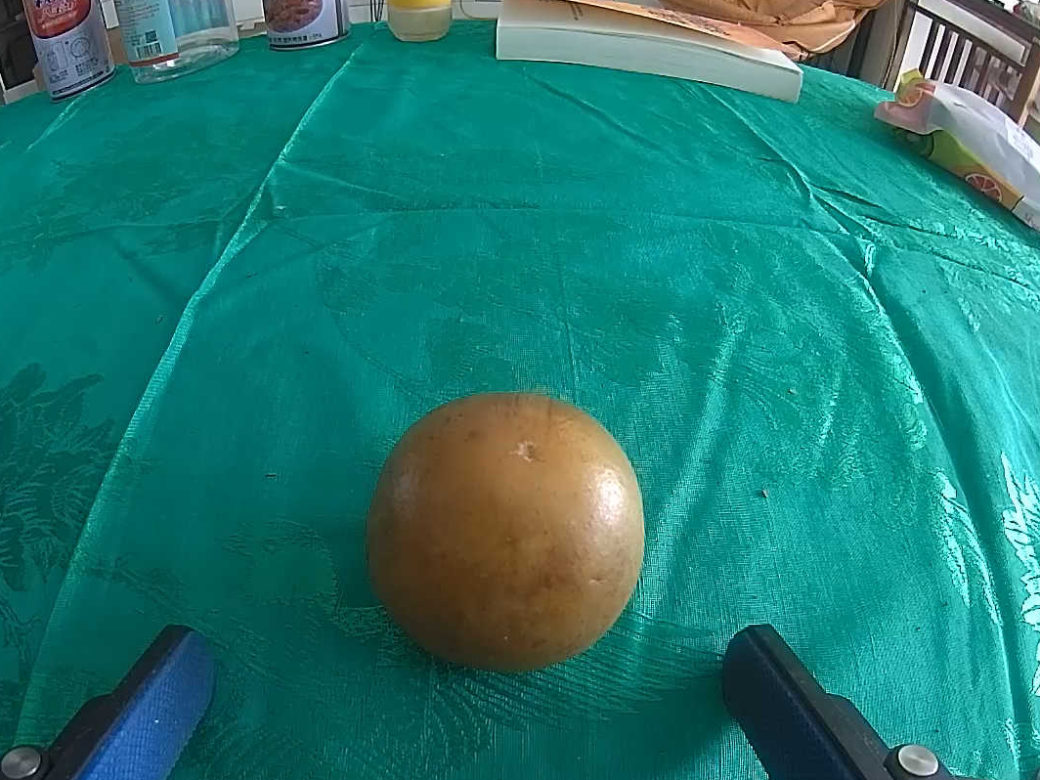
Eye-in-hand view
If you crop this photo a little at a time from the top edge, which of the round brownish-orange fruit at (502,534) or the thick book at (562,30) gets cut off first? Answer in JSON.
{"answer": "the thick book"}
Considering only the round brownish-orange fruit at (502,534) and the thick book at (562,30), is the thick book at (562,30) in the background or the foreground? Answer in JSON.
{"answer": "the background"}
